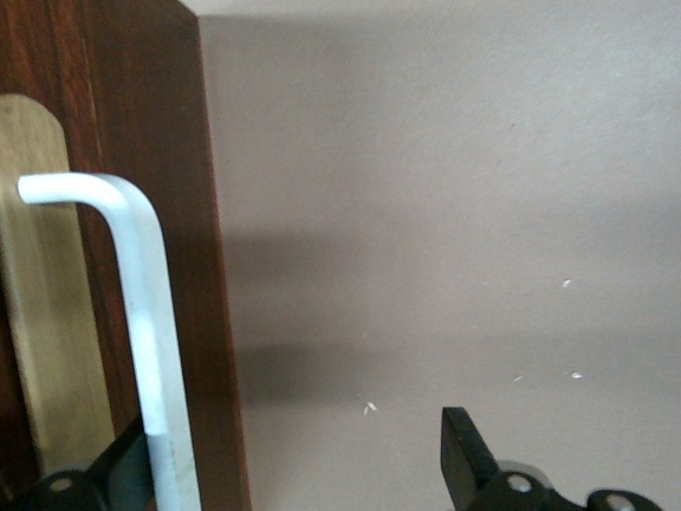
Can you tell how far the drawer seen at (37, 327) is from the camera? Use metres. 0.127 m
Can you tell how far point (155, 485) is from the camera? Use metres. 0.129 m
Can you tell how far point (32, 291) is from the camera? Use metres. 0.127 m
